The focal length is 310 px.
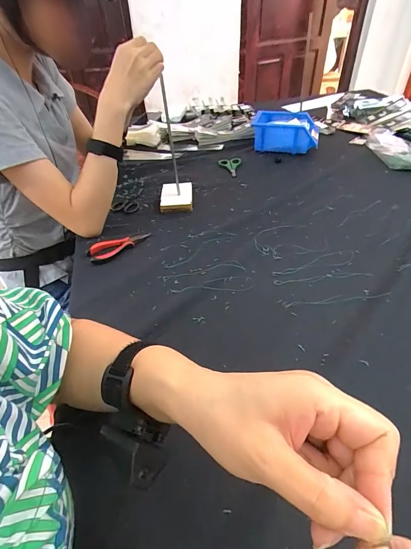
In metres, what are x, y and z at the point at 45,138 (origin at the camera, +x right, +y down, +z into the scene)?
(-0.314, -0.267, 0.605)

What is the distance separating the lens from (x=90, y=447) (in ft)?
1.040

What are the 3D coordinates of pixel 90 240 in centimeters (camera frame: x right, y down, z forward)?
(-22.2, -6.6, 59.6)

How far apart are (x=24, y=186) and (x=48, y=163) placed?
0.058 metres

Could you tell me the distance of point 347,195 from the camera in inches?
26.61

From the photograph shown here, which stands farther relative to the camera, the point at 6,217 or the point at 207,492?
the point at 6,217

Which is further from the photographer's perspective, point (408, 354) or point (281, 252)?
point (281, 252)

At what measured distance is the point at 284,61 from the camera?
2206 mm

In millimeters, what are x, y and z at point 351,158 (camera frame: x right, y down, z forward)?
(391, -311, 822)

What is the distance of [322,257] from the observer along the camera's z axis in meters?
0.542

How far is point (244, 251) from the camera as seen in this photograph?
1.833 feet

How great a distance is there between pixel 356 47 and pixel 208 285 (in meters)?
2.318

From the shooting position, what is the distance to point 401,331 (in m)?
0.419

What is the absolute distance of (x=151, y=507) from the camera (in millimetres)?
301

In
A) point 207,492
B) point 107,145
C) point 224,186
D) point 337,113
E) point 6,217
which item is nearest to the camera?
point 207,492

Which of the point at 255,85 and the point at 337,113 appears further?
the point at 255,85

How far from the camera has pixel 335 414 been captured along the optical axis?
0.521 feet

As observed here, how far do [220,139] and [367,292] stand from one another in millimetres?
666

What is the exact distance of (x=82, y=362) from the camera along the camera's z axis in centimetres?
33.7

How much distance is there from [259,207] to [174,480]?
51.7cm

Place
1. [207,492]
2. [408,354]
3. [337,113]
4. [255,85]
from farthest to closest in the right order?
[255,85] > [337,113] > [408,354] > [207,492]

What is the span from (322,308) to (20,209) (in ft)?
1.907

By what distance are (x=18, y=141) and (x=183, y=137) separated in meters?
0.572
